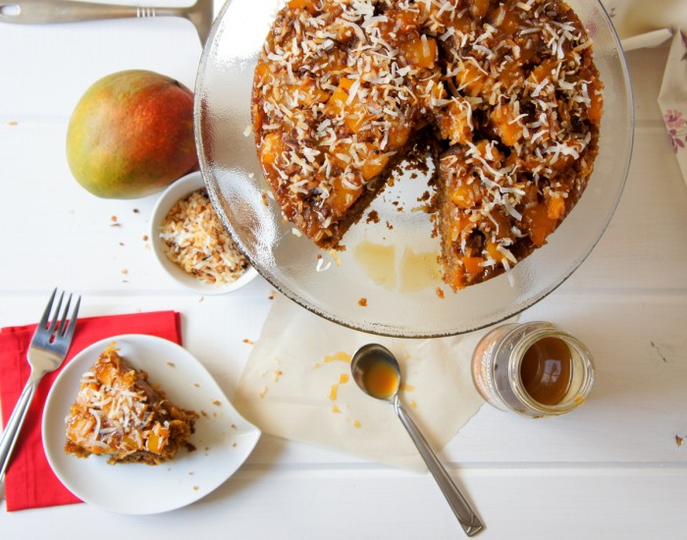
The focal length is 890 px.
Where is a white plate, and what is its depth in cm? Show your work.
Location: (141, 478)
Opposite edges: (43, 437), (259, 431)
Size in the image = √((259 - 43)² + (437 - 431)²) = 216 px
Real size ≈ 16.5 cm
Depth = focal length · real size / size in the image = 890 · 16.5 / 216 = 68.0 cm
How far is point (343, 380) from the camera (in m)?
0.689
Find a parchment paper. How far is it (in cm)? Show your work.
Location: (333, 399)
Opposite edges: (244, 373), (480, 405)
Size in the image = √((480 - 244)² + (405 - 373)²) = 238 px
Real size ≈ 18.5 cm
Depth = focal length · real size / size in the image = 890 · 18.5 / 238 = 69.2 cm
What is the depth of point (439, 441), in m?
0.689
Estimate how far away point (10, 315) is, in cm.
69.4
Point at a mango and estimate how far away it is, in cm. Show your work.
Location: (132, 135)
Opposite edges: (76, 179), (188, 89)
Size in the image = √((188 - 76)² + (179 - 89)²) = 144 px
Real size ≈ 10.6 cm
Depth = focal length · real size / size in the image = 890 · 10.6 / 144 = 65.5 cm
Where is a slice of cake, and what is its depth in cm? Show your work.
Location: (125, 415)
Opposite edges: (77, 394), (192, 447)
Size in the image = √((192 - 77)² + (447 - 394)²) = 127 px
Real size ≈ 9.4 cm
Depth = focal length · real size / size in the image = 890 · 9.4 / 127 = 65.9 cm
